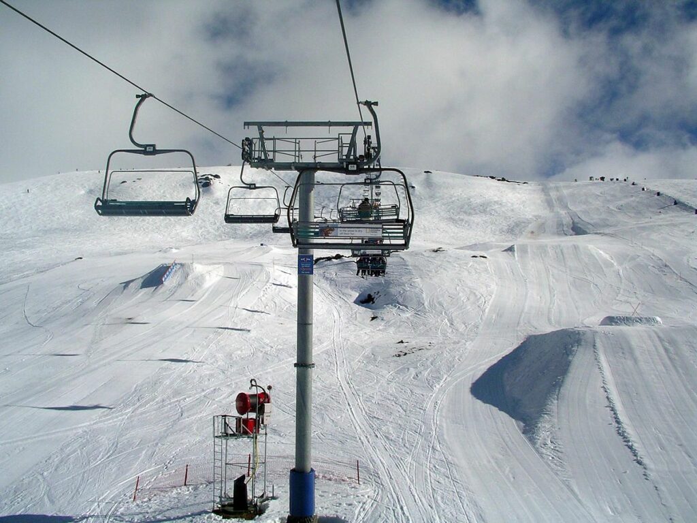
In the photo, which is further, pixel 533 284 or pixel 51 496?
pixel 533 284

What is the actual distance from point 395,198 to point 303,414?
6833 centimetres

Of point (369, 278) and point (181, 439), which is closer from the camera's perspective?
point (181, 439)

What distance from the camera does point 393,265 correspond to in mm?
42812

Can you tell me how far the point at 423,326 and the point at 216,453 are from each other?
20.0 meters

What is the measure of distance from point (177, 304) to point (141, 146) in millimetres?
25356

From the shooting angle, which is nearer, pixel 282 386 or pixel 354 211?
pixel 354 211

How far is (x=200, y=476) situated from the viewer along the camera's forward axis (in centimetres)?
1261

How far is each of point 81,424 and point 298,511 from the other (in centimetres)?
1018

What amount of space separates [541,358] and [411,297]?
1613 centimetres

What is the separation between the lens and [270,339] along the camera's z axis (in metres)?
27.0

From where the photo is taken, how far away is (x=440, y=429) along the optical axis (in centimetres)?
1620

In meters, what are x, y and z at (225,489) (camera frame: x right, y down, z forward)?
(-2.60, 4.83, 11.06)

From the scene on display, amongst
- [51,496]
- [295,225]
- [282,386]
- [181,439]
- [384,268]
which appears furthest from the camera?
[384,268]

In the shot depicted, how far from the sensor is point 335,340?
2850cm

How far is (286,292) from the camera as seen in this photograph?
36000mm

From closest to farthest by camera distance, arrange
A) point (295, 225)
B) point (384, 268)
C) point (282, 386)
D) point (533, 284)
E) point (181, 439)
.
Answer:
1. point (295, 225)
2. point (181, 439)
3. point (282, 386)
4. point (384, 268)
5. point (533, 284)

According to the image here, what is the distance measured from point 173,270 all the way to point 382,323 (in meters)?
14.5

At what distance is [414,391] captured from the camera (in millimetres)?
20266

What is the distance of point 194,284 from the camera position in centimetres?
3484

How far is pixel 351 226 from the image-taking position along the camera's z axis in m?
7.84

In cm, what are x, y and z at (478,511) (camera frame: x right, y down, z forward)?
(268, 515, 1080)

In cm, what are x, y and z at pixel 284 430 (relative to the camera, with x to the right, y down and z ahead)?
(-199, 523, 1617)
